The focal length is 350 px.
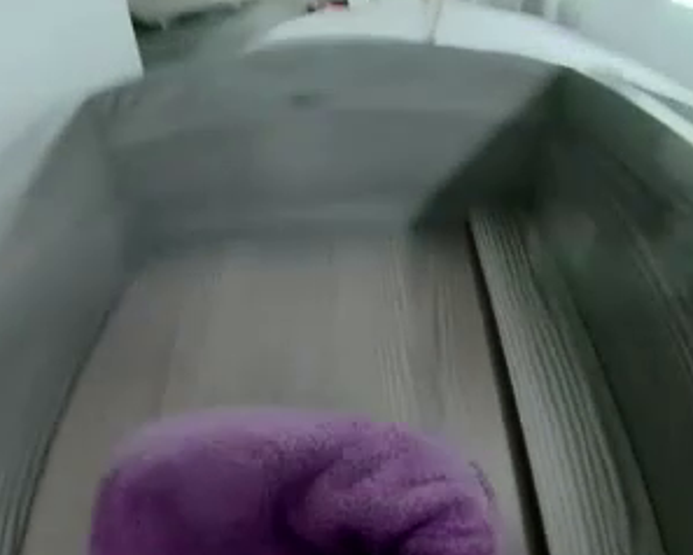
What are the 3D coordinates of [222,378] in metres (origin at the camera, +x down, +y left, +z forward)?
(0.051, 0.068, 0.186)

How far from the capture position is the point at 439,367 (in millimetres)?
175

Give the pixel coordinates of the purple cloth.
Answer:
[297, 500]

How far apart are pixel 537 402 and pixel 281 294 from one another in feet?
0.540

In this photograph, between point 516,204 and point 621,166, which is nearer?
point 621,166

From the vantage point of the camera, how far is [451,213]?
0.927 feet

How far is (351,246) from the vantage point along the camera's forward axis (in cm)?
26.2

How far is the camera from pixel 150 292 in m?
0.249

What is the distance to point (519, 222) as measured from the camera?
0.819 ft

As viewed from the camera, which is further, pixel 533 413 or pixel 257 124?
pixel 257 124

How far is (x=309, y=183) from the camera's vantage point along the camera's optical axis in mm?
284

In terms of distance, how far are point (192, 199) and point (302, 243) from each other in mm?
103

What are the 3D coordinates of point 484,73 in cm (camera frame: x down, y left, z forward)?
(-14.1, -8.3, 22.1)

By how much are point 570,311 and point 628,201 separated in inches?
2.86

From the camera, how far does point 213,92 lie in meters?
0.252

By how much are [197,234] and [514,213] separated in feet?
0.822

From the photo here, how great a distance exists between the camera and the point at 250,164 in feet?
0.915

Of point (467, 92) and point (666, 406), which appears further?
point (467, 92)
